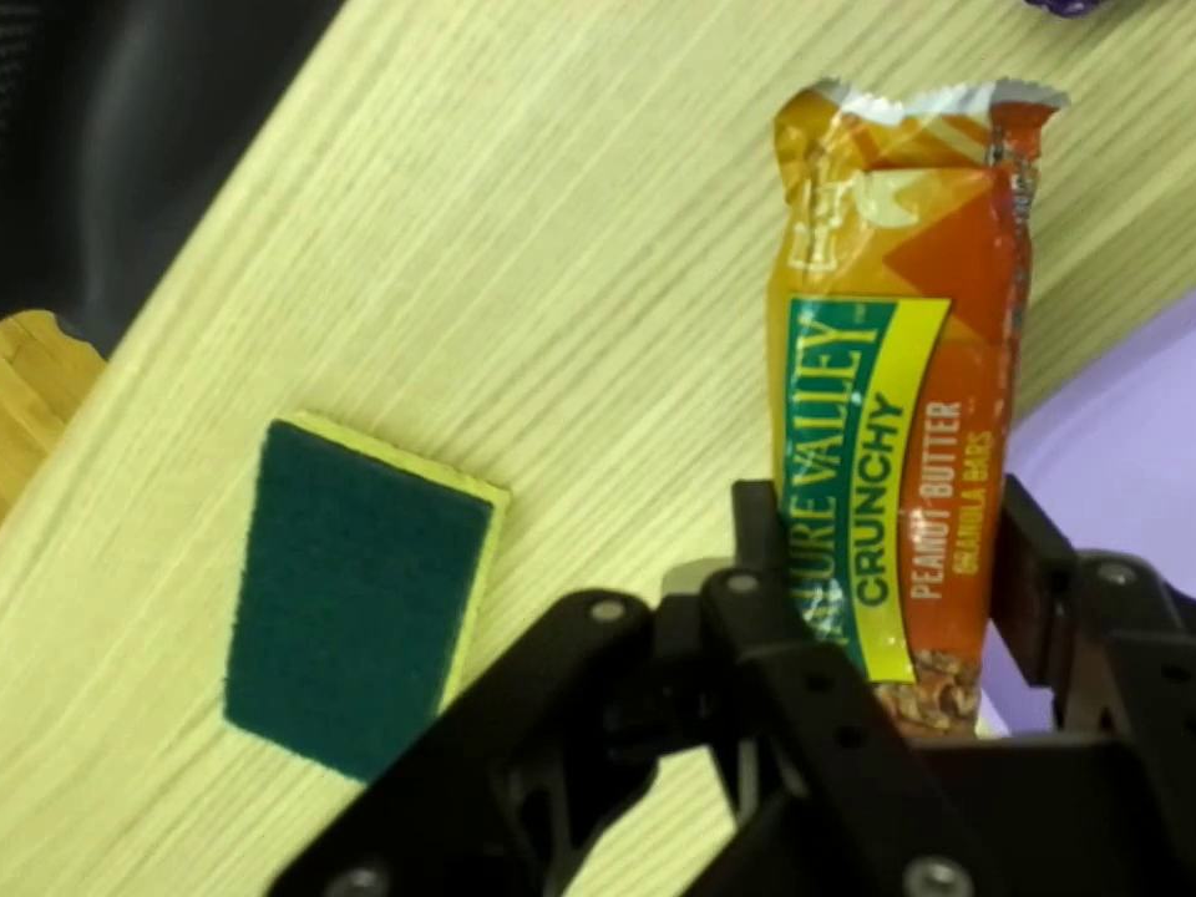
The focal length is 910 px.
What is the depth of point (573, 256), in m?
0.241
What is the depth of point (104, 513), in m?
0.300
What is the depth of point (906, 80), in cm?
21.2
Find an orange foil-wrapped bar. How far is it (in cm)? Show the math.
Pixel: (898, 284)
Edges: (771, 381), (1009, 414)
Span in the image = √((1009 - 771)² + (414 - 381)²) = 240 px
Physical span ≈ 3.8 cm
Distance = focal length × physical span / span in the image = 910 × 3.8 / 240 = 14.4 cm
